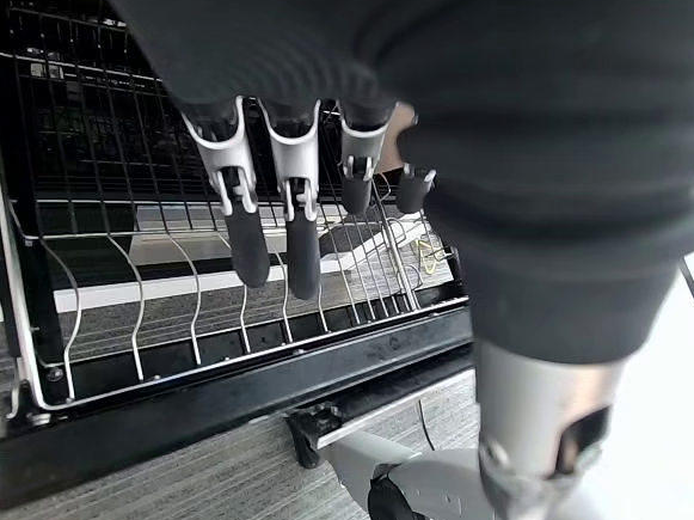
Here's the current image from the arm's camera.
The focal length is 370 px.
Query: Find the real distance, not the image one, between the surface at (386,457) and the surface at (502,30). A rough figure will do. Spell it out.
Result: Five hundred ninety-seven millimetres
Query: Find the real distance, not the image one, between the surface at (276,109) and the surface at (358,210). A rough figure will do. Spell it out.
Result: Seventy-two millimetres
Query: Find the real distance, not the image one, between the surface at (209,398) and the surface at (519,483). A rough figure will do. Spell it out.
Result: One hundred ninety-two millimetres
